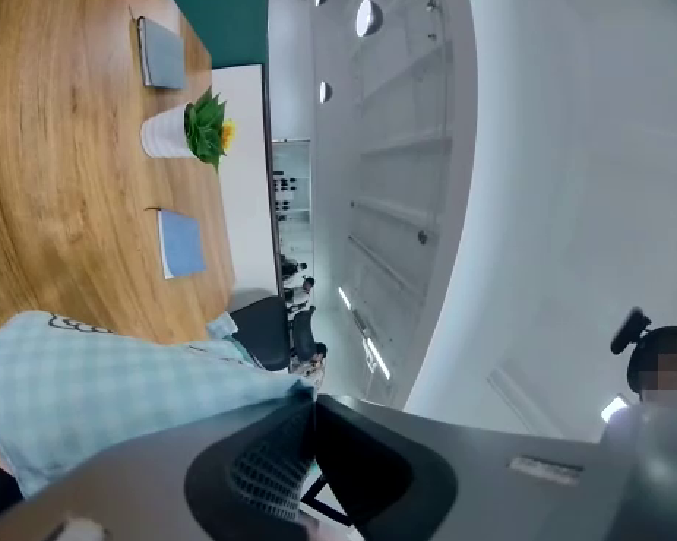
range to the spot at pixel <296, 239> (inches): 236.7
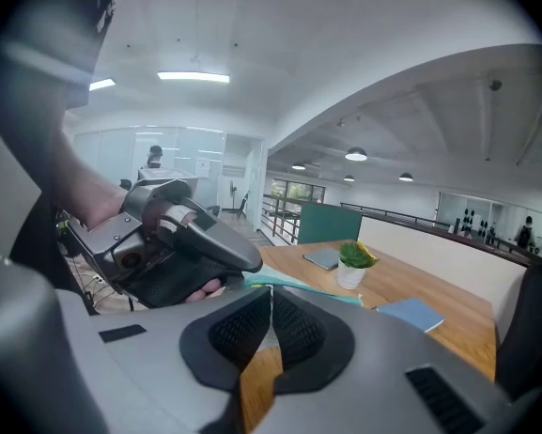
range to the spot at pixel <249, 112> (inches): 112.4
